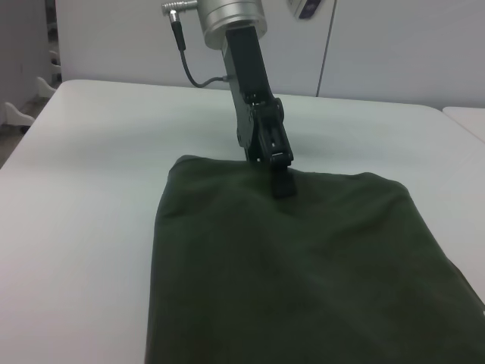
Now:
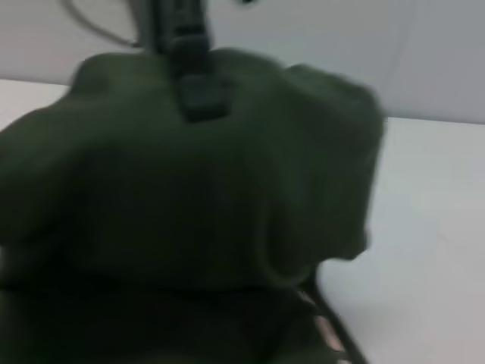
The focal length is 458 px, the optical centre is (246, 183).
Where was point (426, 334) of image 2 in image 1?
out of view
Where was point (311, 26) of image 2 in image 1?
[451, 10]
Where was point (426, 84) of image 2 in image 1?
out of view
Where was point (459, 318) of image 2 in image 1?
out of view
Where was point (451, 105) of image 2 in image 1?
out of view
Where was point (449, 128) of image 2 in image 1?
out of view
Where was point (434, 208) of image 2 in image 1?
out of view
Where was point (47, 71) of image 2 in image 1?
[174, 74]
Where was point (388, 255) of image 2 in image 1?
out of view
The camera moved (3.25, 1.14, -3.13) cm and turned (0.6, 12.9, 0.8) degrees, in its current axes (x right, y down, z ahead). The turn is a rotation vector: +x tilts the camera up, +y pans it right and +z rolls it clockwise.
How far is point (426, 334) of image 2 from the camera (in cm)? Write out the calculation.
In image 1: out of view, so can't triangulate
Depth ≈ 36.1 cm
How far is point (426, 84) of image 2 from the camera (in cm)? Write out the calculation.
In image 1: out of view, so can't triangulate
Depth ≈ 97.8 cm
